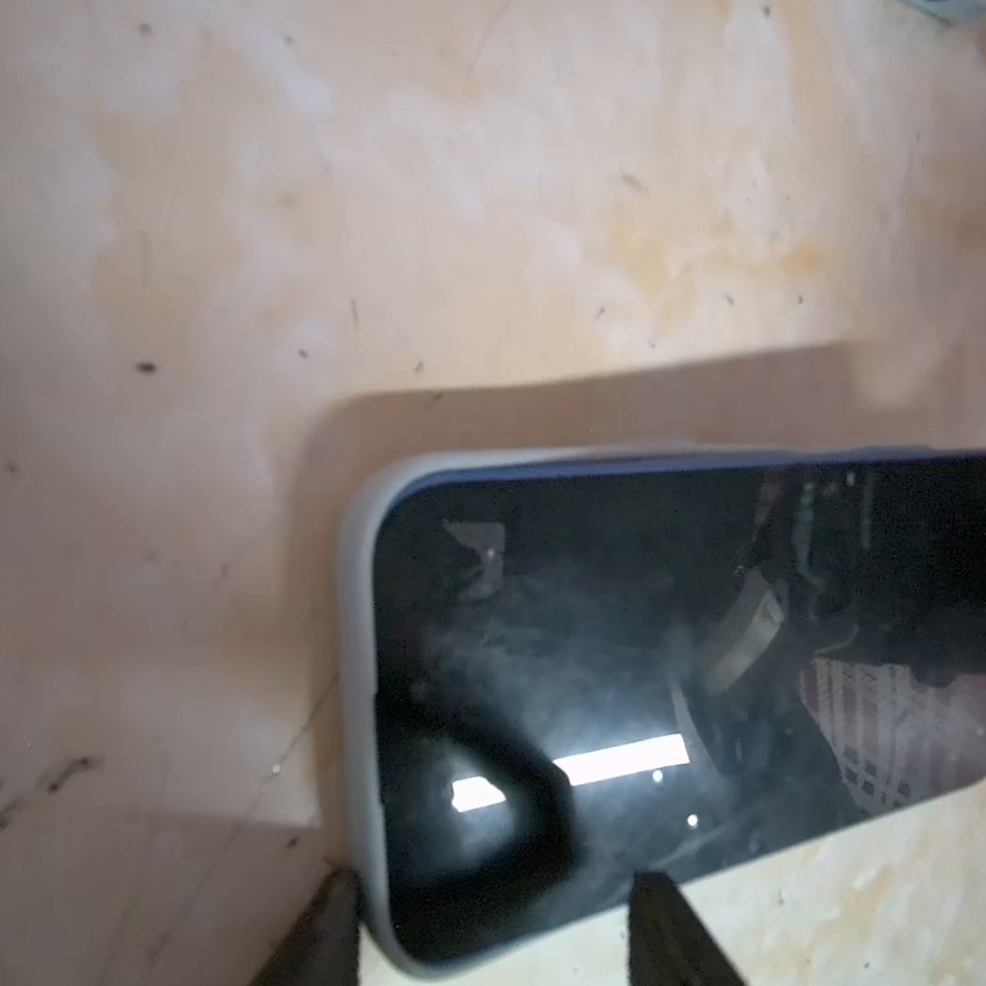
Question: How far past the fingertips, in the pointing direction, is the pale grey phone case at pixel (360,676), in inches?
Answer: The approach depth from the fingertips to the pale grey phone case is about 0.3 in.

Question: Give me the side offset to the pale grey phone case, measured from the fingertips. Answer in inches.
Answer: The off-center distance of the pale grey phone case from the gripper centerline is 0.7 in to the left.

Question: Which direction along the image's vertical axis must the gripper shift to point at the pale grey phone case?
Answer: To face the pale grey phone case head-on, the arm should shift in its camera frame up.

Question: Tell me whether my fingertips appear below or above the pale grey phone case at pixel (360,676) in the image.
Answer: The fingertips appear below the pale grey phone case at pixel (360,676) in the image.

